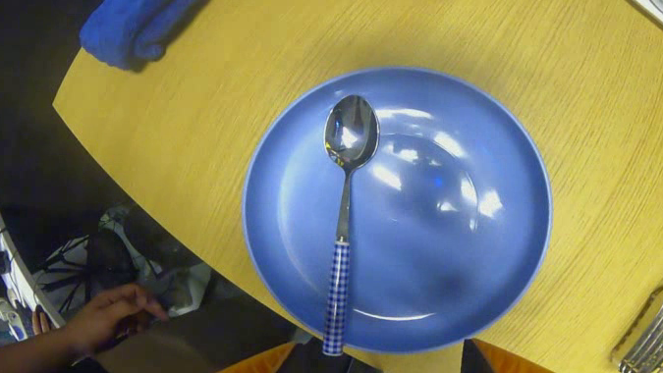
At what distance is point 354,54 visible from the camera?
25.7cm

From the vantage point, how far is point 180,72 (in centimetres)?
32.8

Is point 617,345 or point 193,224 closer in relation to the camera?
point 617,345

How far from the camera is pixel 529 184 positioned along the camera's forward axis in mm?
188

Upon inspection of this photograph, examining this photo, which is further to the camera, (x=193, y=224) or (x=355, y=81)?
(x=193, y=224)

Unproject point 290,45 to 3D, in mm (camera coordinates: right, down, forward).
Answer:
(-44, -153, 278)

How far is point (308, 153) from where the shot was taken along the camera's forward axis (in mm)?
252

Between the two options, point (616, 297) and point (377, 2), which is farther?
point (377, 2)

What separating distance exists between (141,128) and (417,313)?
0.389 metres

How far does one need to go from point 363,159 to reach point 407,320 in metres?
0.146

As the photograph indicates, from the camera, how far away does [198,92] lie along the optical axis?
315 mm

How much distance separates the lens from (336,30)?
0.860 feet

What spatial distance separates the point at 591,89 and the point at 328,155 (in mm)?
227

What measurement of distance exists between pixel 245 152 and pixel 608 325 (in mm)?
384

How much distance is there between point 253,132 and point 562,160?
264 mm

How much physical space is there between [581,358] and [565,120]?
0.250m

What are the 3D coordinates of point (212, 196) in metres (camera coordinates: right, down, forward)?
(-0.119, 0.009, 0.308)

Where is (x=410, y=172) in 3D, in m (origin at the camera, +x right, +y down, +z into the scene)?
(0.057, -0.013, 0.231)

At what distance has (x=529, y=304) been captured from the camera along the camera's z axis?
0.684 feet

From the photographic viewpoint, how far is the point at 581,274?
0.193 m

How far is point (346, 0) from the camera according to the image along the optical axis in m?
0.259
